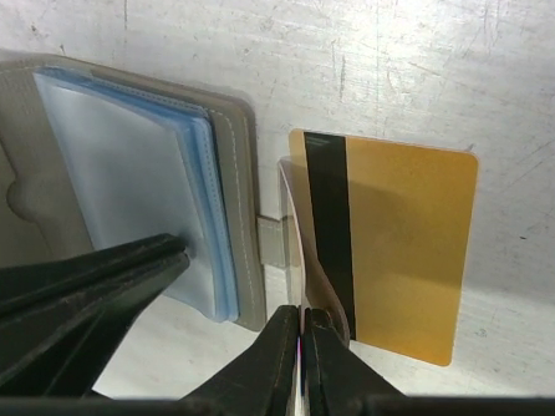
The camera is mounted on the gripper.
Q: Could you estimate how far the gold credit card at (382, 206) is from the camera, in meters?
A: That's 0.143 meters.
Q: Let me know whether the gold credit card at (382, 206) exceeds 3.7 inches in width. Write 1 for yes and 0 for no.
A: 0
